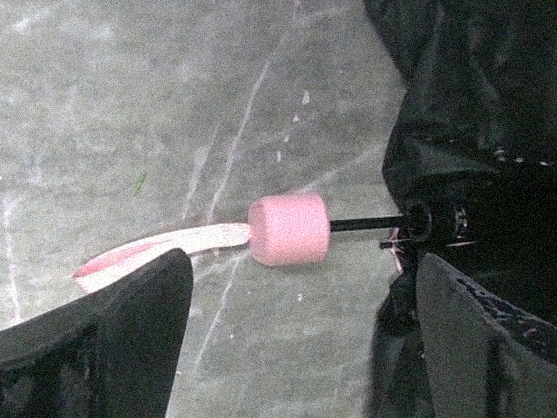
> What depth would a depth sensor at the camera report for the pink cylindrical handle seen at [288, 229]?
220 millimeters
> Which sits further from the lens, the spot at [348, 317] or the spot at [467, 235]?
the spot at [348, 317]
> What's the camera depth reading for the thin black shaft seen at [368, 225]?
253 millimeters
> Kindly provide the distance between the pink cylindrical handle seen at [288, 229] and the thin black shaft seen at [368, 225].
52 millimeters
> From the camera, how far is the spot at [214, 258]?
245 millimeters
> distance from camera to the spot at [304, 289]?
255 millimeters
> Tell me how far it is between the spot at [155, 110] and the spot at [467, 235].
153 millimeters
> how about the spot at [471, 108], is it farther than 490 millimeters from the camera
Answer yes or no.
no
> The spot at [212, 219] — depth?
242 millimeters
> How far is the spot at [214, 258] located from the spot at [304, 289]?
48 millimeters
